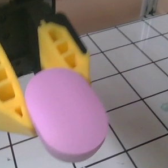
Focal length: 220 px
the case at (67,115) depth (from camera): 0.12 metres.
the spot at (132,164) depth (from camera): 0.40 metres.
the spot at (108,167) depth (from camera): 0.39 metres.
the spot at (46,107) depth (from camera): 0.12 metres.
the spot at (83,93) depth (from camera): 0.13 metres.
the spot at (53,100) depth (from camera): 0.12 metres.
